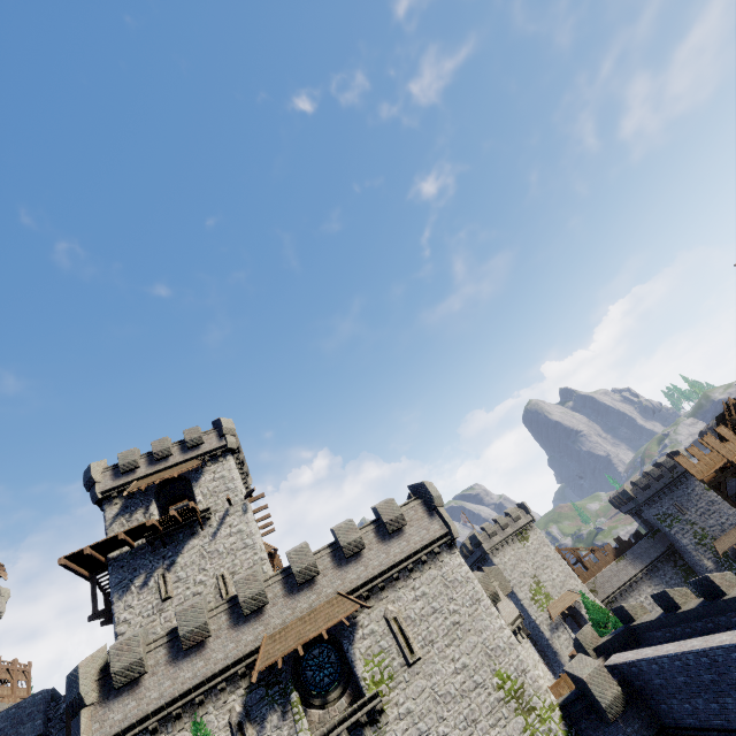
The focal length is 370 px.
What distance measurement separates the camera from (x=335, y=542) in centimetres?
2245

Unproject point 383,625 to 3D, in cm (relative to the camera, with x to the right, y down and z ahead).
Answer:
(85, 1405, 2011)

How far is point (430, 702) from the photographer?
1811 centimetres

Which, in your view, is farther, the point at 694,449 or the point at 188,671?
the point at 694,449

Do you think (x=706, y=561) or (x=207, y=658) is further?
(x=706, y=561)

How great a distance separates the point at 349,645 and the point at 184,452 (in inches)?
804

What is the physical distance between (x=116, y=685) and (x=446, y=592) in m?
16.9

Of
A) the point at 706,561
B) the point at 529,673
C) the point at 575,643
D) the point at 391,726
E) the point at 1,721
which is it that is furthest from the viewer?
the point at 706,561

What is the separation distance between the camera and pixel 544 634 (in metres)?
47.7

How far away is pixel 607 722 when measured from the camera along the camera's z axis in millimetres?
17141

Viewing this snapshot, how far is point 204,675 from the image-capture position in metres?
17.8

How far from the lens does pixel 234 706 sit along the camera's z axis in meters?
17.5

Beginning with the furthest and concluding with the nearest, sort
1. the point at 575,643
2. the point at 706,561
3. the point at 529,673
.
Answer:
the point at 706,561 > the point at 575,643 > the point at 529,673

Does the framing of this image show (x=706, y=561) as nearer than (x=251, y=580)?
No

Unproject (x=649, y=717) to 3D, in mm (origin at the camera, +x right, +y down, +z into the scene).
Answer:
(13288, 16494, 17391)

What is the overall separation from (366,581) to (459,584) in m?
5.57

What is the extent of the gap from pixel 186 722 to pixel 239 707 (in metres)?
2.35

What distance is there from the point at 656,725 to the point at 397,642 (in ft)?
40.5

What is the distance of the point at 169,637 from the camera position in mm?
18656

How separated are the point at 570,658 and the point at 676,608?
3652cm

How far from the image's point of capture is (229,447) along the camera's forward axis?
32125 mm

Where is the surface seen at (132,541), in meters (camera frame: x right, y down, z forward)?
(-17.00, 12.51, 26.59)

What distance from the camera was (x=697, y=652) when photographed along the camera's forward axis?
570 inches
